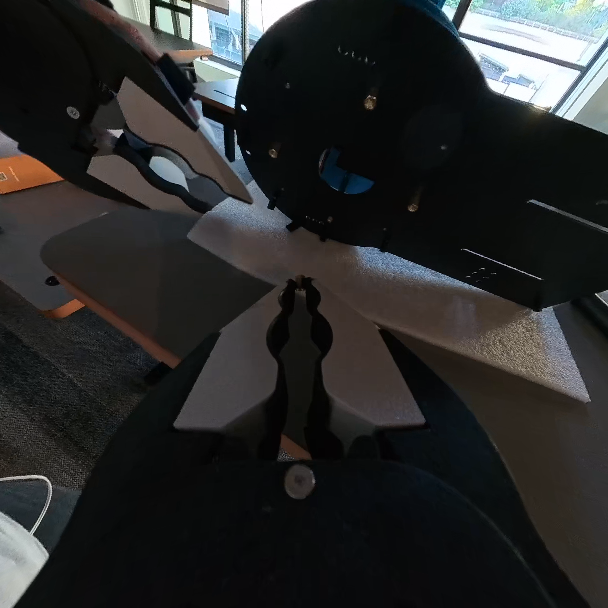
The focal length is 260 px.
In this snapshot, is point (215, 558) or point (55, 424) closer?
point (215, 558)

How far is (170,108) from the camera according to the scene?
154mm

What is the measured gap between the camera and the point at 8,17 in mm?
116

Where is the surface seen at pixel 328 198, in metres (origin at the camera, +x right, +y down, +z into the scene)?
(0.019, -0.082, 0.198)

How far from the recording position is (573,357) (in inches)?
8.00

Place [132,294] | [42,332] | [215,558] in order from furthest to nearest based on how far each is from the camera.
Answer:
1. [42,332]
2. [132,294]
3. [215,558]

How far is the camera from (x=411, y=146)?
142mm

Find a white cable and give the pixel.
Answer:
(49, 496)

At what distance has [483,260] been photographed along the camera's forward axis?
19.9 centimetres

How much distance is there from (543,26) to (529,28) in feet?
0.317

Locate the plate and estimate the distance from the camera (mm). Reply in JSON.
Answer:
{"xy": [329, 115], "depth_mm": 142}

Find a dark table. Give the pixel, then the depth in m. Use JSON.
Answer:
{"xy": [148, 263], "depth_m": 0.190}

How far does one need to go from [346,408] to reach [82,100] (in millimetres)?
208

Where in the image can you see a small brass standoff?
(300,280)

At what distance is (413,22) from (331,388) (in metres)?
0.141

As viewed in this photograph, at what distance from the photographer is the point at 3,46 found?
0.401ft

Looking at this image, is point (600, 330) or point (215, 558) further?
point (600, 330)

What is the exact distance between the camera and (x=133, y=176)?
0.580ft

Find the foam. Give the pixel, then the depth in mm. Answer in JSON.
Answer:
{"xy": [411, 296], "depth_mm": 213}

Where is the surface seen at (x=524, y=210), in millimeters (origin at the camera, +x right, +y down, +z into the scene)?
(130, -55, 151)

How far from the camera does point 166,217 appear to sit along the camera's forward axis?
8.90 inches
